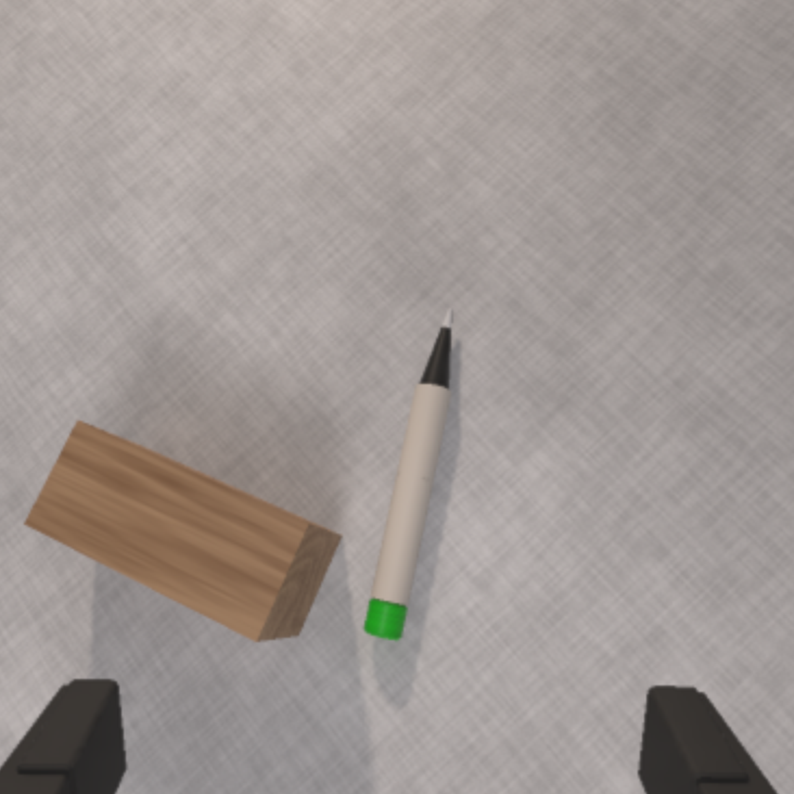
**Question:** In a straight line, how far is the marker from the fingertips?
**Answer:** Approx. 106 mm

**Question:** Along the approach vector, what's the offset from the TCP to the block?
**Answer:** Approx. 83 mm

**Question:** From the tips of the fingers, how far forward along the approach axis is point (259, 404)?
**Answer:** Approx. 141 mm

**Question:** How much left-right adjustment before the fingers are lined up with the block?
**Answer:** Left by 56 mm

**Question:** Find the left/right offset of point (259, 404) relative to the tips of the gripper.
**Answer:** Left by 44 mm

